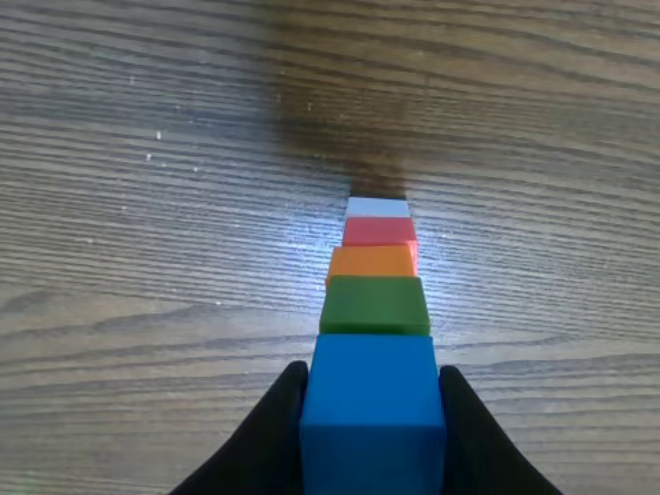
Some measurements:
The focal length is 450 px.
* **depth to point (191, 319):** 230 millimetres
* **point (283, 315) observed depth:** 224 millimetres
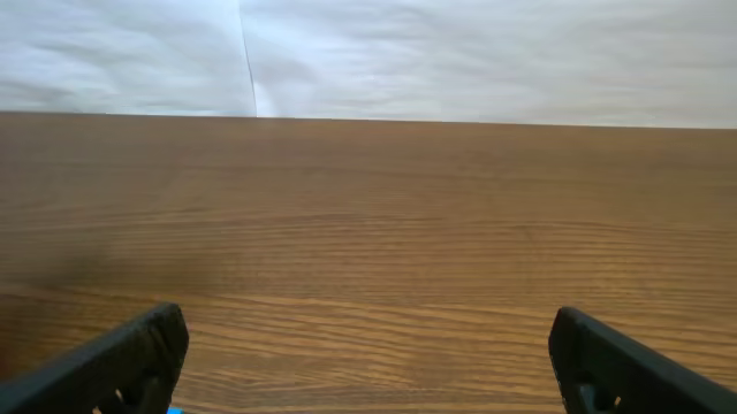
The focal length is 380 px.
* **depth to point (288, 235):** 387 millimetres
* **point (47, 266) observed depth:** 354 millimetres
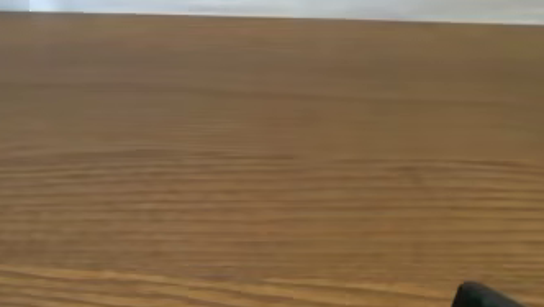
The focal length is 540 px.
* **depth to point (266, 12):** 620 millimetres
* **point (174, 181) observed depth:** 380 millimetres
